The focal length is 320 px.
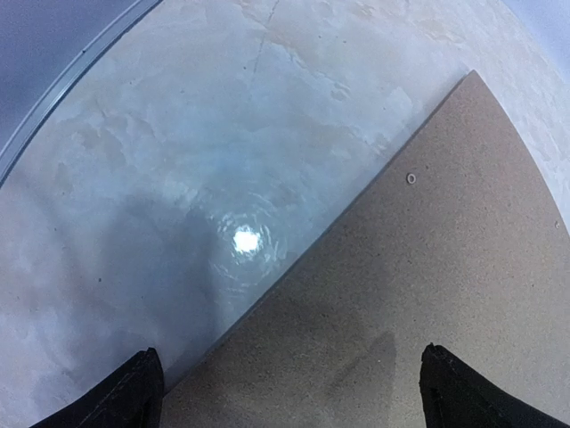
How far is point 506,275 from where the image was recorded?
0.135 meters

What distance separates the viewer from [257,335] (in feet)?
0.348

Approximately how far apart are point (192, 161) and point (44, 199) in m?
0.060

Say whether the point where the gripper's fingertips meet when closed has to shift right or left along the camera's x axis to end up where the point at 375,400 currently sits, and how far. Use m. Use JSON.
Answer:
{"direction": "right", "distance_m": 0.037}

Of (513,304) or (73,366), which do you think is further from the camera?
(513,304)

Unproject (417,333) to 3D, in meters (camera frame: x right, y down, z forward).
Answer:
(0.057, 0.051, 0.122)

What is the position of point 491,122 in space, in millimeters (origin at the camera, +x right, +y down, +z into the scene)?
(118, -53, 149)

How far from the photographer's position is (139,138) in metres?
0.104

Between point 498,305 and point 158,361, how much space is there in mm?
163

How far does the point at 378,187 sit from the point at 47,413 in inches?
6.50

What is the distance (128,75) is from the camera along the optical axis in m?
0.105

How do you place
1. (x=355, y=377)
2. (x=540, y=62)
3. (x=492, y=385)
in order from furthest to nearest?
(x=540, y=62) → (x=355, y=377) → (x=492, y=385)

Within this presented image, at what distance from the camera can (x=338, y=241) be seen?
11.8 cm

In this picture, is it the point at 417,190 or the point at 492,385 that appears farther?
the point at 417,190

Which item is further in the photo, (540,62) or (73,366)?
(540,62)

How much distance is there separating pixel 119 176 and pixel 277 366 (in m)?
0.088

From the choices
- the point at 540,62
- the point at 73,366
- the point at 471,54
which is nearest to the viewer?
the point at 73,366

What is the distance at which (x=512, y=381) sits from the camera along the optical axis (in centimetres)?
13.7

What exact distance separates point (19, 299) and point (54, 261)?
0.92 inches

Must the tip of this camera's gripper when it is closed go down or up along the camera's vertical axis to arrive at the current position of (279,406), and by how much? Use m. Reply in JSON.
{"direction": "down", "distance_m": 0.021}

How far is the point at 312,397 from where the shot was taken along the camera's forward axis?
4.20 inches

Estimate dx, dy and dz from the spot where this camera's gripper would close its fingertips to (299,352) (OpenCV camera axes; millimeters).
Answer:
(4, 0, 14)

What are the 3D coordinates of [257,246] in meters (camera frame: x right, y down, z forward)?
(-0.010, 0.011, 0.111)

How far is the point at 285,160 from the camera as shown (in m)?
0.117

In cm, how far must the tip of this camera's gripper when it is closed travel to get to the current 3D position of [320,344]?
2.0

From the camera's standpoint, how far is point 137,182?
10.3 centimetres

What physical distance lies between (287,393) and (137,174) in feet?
0.317
